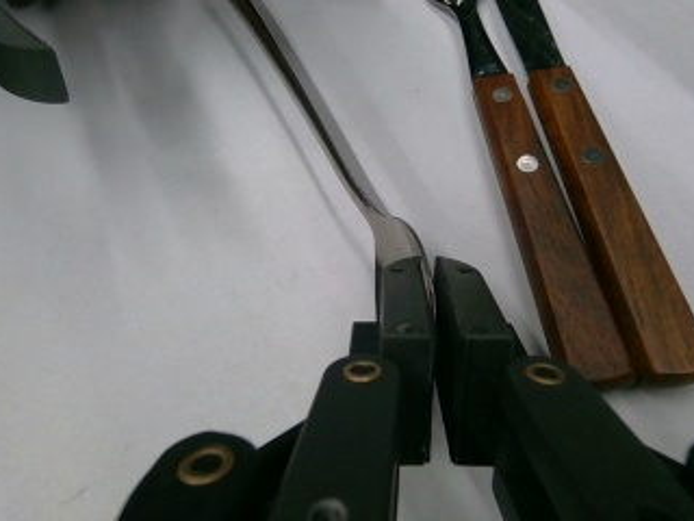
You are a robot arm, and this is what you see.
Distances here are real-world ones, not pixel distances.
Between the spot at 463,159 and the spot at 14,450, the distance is 15 cm.
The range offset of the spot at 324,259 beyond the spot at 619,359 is 4 cm.
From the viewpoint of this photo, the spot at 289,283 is 13 cm away.
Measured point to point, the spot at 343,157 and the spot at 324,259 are 4 cm apart.
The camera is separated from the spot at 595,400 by 6 cm.
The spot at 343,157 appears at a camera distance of 15 cm.
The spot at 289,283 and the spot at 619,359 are 8 cm apart.
